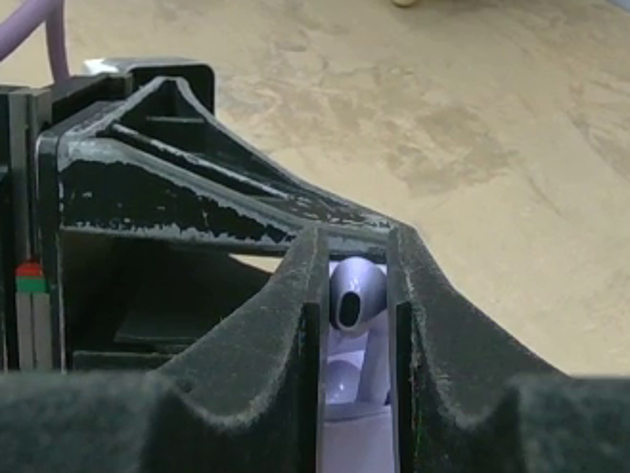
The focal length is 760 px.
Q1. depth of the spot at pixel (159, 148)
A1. The camera is 18.4 cm from the spot at pixel (159, 148).

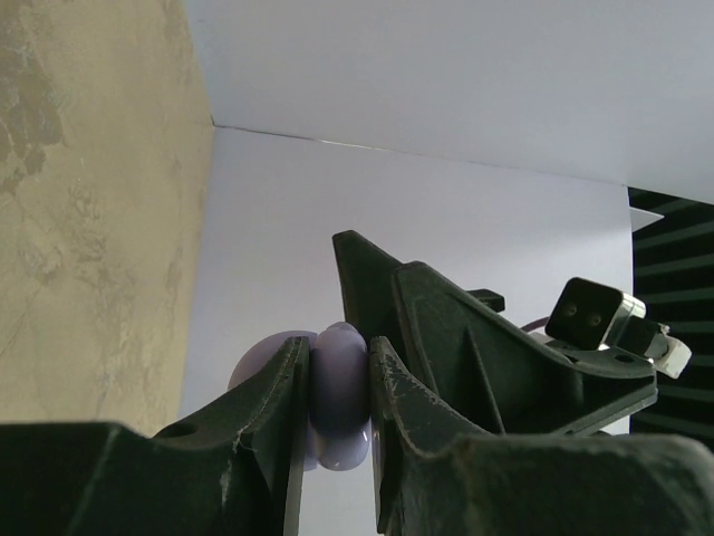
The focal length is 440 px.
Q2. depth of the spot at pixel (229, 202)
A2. The camera is 79.1 cm from the spot at pixel (229, 202).

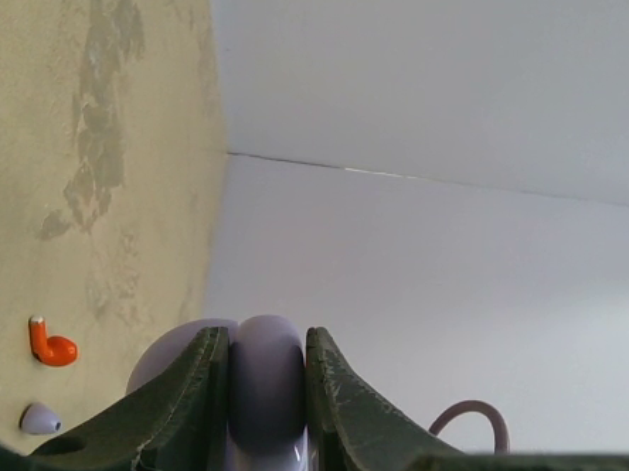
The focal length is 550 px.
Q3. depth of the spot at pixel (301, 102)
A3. The camera is 77.7 cm from the spot at pixel (301, 102).

